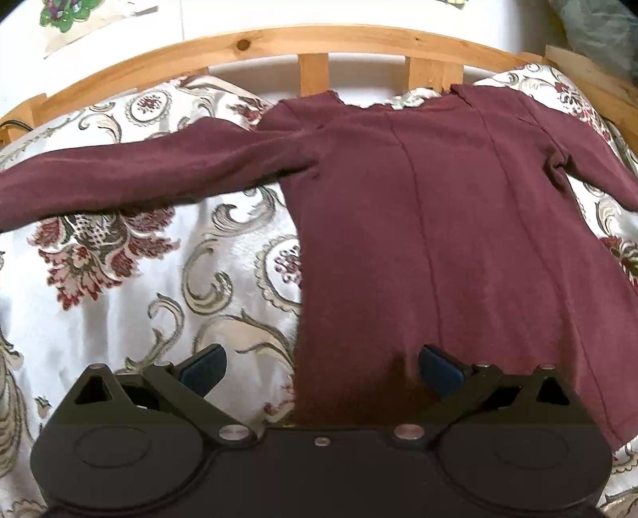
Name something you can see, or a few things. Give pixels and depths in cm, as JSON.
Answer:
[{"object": "cover", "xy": [131, 279], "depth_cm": 20.3}, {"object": "wooden rail", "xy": [279, 40], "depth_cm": 33.7}]

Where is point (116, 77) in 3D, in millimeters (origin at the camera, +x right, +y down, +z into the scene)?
(-316, -302, 296)

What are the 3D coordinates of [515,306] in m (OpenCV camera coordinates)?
(0.151, 0.025, 0.197)

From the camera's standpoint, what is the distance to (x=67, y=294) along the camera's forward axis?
0.16m

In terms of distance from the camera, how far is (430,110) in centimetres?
33.6

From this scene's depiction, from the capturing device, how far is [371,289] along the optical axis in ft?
0.68

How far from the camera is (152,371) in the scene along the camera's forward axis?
0.08 metres

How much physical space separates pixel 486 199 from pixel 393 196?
100mm

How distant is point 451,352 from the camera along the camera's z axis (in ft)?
0.60

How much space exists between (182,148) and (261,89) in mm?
224

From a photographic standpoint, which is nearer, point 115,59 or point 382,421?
point 382,421

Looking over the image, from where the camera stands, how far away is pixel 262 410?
15.7 centimetres

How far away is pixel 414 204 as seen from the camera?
0.26 meters

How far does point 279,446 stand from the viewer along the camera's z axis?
0.06 metres

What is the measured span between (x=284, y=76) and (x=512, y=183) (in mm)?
369

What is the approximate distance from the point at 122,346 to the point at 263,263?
12.5cm

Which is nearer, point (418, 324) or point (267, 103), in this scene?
point (418, 324)

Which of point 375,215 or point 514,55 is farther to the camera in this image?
point 514,55
